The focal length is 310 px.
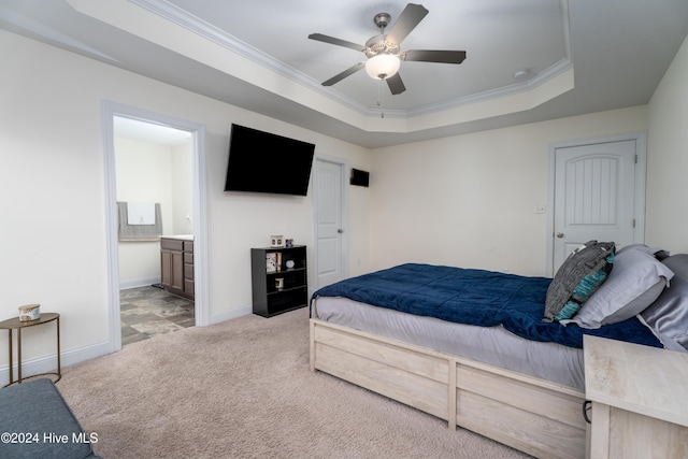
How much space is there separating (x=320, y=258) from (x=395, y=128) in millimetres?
2238

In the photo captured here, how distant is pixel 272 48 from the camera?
285 cm

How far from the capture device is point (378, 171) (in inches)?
216

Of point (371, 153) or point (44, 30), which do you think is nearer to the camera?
point (44, 30)

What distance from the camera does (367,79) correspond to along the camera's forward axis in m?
3.43

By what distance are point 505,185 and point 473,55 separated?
6.42 ft

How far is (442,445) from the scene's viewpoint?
1602 mm

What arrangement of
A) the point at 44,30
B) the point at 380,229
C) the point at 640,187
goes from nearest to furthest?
1. the point at 44,30
2. the point at 640,187
3. the point at 380,229

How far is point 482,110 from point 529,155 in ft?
2.94

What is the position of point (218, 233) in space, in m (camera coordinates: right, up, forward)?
(-1.41, -0.05, 3.47)

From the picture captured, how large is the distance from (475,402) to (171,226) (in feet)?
19.4

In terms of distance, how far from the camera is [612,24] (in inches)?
78.7

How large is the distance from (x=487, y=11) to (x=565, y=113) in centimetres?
206

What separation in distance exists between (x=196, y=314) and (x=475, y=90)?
13.6ft

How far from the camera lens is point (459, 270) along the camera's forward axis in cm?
307

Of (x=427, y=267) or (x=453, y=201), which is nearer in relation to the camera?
(x=427, y=267)

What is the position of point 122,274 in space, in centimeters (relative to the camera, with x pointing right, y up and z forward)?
(-371, -75, 516)

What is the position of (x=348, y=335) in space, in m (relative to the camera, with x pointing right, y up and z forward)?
(0.03, -0.74, 2.14)

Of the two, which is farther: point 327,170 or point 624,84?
point 327,170

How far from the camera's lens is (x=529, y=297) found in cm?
202

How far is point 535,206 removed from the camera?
404 cm

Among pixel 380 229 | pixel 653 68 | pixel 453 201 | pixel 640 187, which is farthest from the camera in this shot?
pixel 380 229

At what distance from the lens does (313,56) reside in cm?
297
